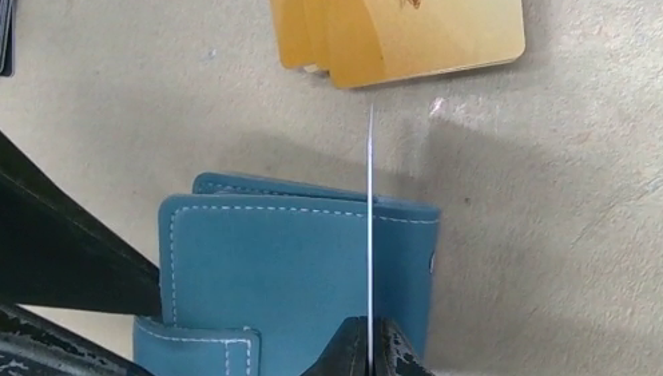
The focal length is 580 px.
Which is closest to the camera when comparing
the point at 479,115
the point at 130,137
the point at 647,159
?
the point at 647,159

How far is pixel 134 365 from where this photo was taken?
142mm

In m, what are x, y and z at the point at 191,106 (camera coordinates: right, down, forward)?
(-0.048, -0.028, 0.210)

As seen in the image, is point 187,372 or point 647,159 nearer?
point 647,159

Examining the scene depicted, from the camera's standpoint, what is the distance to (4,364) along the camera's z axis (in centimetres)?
12.3

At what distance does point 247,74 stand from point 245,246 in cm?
6.4

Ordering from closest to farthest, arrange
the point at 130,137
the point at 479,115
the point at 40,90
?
the point at 479,115 < the point at 130,137 < the point at 40,90

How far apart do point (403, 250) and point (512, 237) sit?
31 millimetres

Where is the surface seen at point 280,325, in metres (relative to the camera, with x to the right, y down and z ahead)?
(-0.014, 0.039, 0.165)

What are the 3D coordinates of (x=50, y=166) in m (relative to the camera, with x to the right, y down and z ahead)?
(-0.114, -0.008, 0.247)

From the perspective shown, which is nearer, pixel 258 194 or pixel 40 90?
pixel 258 194

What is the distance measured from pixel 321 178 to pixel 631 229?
3.63 inches

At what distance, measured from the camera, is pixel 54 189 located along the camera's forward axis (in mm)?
146

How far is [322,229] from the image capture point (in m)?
0.160

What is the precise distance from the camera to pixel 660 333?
141 millimetres

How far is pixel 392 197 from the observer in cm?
17.5

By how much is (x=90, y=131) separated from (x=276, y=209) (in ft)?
0.363

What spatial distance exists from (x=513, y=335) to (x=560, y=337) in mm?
13

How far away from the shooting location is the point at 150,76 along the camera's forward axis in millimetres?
218

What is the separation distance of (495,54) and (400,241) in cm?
5.5

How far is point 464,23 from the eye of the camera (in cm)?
14.9

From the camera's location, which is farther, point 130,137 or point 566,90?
point 130,137

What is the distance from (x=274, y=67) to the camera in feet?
0.632
